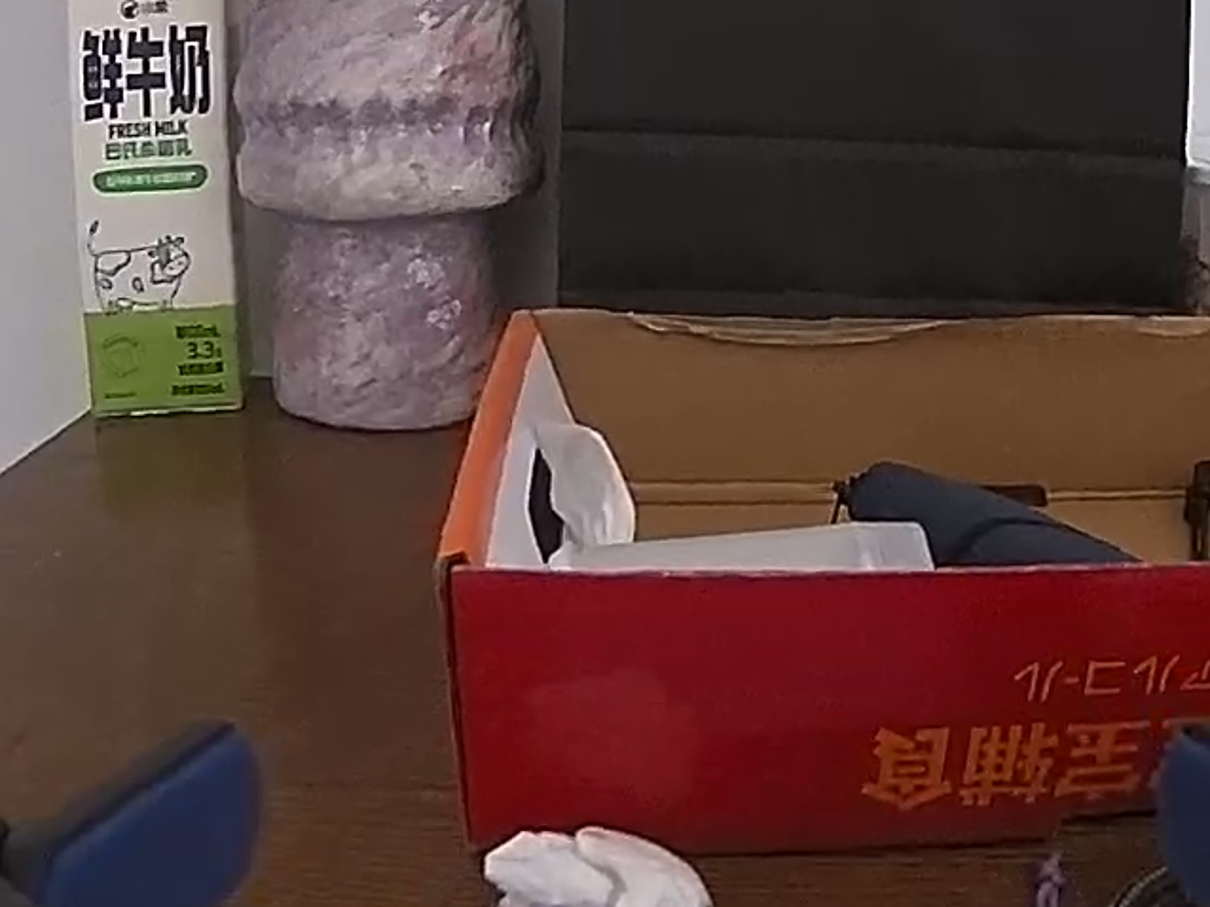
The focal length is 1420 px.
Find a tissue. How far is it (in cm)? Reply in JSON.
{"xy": [613, 900], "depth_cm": 25.4}
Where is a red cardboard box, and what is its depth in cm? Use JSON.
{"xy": [708, 710], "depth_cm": 28.6}
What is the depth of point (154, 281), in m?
0.59
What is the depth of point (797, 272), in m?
0.57
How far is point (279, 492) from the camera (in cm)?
52.1
